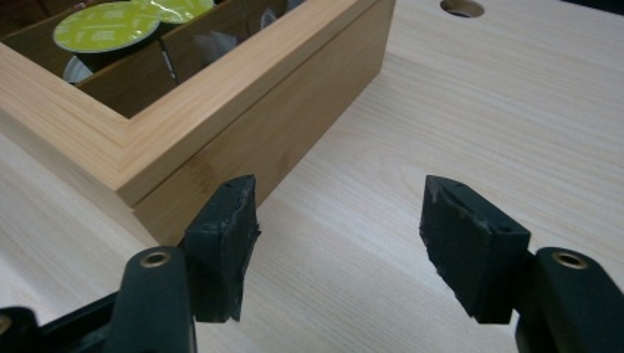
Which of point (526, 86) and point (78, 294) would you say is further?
point (526, 86)

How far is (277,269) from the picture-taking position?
0.18 meters

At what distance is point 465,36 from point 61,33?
340mm

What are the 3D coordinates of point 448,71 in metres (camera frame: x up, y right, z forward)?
(0.096, 0.125, 0.290)

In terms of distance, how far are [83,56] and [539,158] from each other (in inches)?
11.62

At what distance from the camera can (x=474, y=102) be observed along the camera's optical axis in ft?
0.87

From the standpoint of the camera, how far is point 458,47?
31.4cm

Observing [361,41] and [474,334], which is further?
[361,41]

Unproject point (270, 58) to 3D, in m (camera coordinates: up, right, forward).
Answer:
(0.055, -0.019, 0.148)

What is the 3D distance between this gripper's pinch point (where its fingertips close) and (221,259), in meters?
0.05

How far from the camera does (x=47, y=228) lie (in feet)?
0.62

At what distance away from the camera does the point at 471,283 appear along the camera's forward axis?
0.242ft

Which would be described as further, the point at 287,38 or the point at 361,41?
the point at 361,41

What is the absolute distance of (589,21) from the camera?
0.35 m

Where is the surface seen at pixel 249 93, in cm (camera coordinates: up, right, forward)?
(3.6, -2.7, 13.9)

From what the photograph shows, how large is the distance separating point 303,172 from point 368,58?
10.6 centimetres

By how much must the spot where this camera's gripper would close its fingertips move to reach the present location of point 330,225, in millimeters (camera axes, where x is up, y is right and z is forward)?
(-23, 3, 81)

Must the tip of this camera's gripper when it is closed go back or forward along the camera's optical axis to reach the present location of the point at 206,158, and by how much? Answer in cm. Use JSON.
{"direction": "forward", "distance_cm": 2.2}

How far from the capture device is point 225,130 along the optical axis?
0.14 m

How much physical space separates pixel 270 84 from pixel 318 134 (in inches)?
3.33

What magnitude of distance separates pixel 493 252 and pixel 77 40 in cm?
20.5

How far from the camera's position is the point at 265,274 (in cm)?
17.5

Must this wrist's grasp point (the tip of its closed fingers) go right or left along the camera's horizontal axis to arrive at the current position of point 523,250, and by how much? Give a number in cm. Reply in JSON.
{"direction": "right", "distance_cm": 3.6}

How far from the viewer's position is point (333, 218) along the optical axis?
196mm

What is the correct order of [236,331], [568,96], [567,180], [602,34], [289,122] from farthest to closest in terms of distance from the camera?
[602,34] > [568,96] > [567,180] > [289,122] > [236,331]

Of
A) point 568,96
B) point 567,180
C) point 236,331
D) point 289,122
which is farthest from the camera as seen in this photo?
point 568,96

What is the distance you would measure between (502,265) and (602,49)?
382 mm
